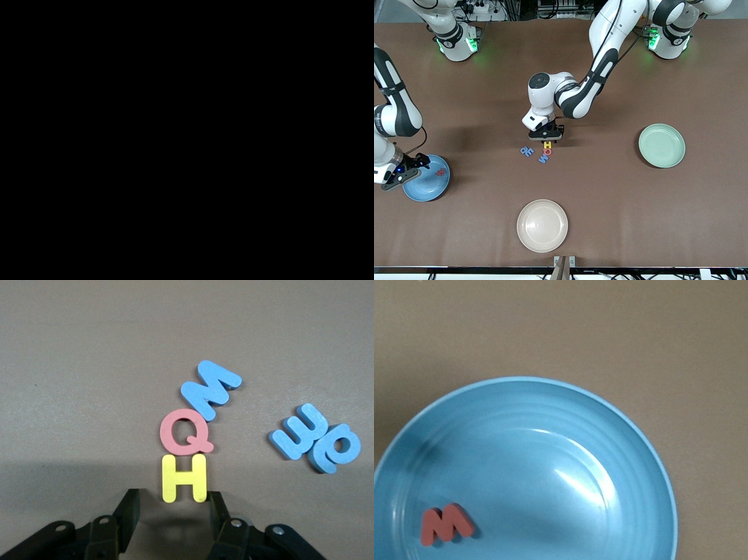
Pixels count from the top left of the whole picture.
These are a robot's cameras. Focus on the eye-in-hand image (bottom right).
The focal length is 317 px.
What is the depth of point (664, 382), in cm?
22.2
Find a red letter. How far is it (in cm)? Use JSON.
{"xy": [446, 524], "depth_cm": 20.8}
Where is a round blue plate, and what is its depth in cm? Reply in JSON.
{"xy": [635, 474], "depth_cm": 21.2}
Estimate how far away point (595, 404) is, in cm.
19.6
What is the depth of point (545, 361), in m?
0.215
